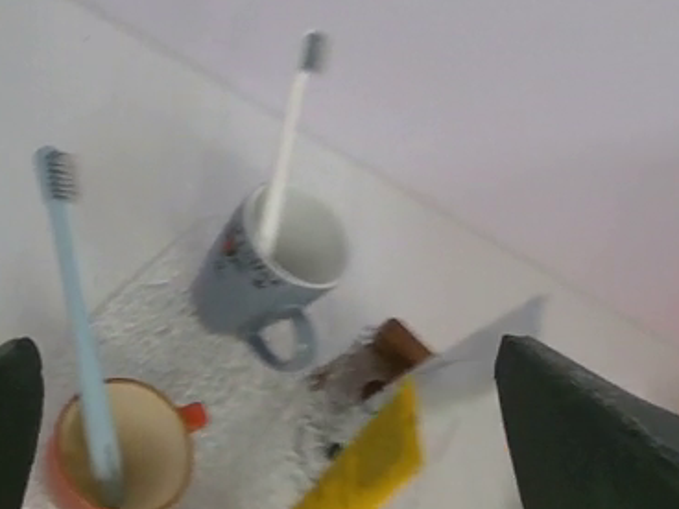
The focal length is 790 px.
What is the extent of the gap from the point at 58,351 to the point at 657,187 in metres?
0.466

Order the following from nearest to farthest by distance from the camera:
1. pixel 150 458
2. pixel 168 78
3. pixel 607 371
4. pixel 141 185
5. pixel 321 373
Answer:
pixel 150 458 → pixel 321 373 → pixel 141 185 → pixel 168 78 → pixel 607 371

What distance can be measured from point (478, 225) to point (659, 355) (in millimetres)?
218

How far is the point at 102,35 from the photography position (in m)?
0.559

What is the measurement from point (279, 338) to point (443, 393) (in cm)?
12.1

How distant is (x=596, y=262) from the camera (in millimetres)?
705

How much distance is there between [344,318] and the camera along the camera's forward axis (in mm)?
546

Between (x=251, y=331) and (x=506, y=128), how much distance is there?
27.2cm

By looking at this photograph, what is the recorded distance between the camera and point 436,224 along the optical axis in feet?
2.177

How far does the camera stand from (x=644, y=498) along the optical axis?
0.304ft

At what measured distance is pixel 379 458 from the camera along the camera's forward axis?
319mm

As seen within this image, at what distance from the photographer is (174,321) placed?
0.462 meters

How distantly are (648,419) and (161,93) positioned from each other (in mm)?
507

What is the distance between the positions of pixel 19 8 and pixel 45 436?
0.307 m

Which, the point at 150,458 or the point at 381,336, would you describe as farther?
the point at 381,336

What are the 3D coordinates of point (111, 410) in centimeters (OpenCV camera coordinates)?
(-10.2, 7.0, 34.8)

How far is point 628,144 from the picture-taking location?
1.994 ft

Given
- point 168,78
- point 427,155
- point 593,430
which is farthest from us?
point 427,155

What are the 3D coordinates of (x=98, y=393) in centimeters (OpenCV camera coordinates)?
(-10.6, 6.1, 34.0)

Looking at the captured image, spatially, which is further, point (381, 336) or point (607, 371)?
point (607, 371)

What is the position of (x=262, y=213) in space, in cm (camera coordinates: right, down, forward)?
(-4.3, -2.3, 43.7)

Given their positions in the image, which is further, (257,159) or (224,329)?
(257,159)

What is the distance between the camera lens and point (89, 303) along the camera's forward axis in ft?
1.436
